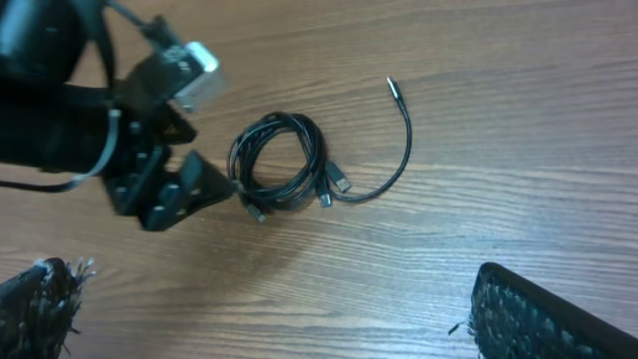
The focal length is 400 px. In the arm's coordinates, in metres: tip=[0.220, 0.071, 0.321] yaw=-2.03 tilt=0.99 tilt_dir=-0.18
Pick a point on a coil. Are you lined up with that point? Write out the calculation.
Coil: pixel (315, 149)
Where the gripper would land if lowered straight down: (419, 336)
Gap right in the picture ≈ -0.086 m
Gap up in the picture ≈ 0.199 m
Picture right, in the arm's axes = (cos(yaw), sin(yaw)) = (cos(-2.03), sin(-2.03)) = (-0.443, -0.896)
Picture up, in the arm's axes = (-sin(yaw), cos(yaw)) = (0.896, -0.443)
Move = gap right * picture right + gap up * picture up = -0.086 * (-0.443, -0.896) + 0.199 * (0.896, -0.443) = (0.216, -0.011) m
Goal = tip + move = (0.220, 0.071) + (0.216, -0.011) = (0.436, 0.060) m
Distance to move = sqrt(0.216^2 + (-0.011)^2) = 0.216 m
Lined up (within 0.02 m)? 0.216 >= 0.02, so no
